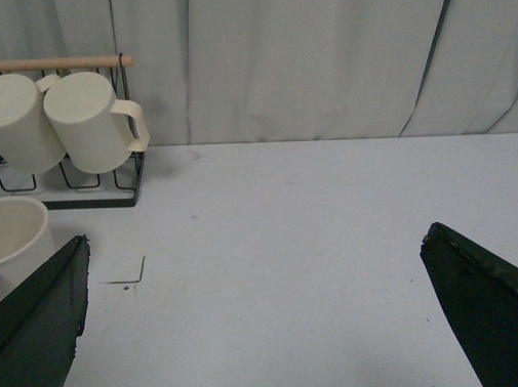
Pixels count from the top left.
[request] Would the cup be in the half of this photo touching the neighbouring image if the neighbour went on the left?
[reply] yes
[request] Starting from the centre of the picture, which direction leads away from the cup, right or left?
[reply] right
